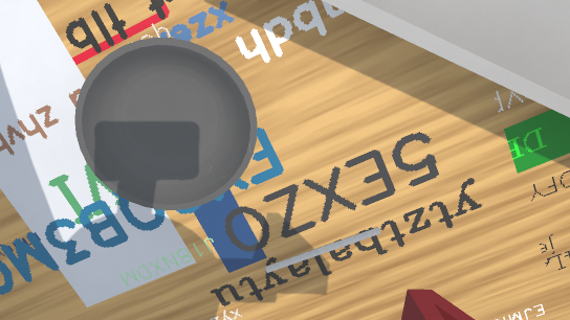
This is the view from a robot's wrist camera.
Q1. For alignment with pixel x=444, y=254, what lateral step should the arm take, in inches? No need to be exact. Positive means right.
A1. +5

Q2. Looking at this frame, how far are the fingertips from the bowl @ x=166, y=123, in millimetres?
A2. 133

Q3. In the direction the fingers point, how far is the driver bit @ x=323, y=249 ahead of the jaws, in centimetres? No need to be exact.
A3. 13

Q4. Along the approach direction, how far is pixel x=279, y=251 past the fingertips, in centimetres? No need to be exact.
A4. 13

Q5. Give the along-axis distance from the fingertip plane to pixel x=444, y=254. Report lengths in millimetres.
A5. 131

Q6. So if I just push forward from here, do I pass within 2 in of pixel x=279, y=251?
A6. no

